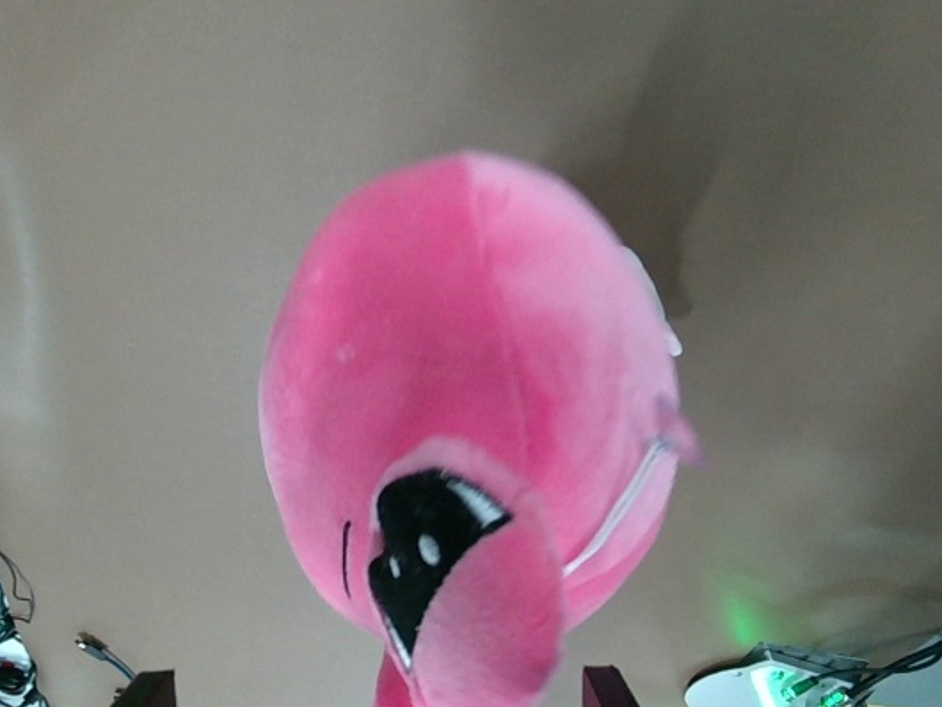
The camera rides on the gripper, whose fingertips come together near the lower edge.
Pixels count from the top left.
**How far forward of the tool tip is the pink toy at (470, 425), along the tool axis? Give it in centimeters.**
4.3 centimeters from the fingertips.

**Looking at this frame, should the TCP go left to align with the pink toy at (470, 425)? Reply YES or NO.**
NO

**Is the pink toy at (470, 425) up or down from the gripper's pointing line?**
Go up.

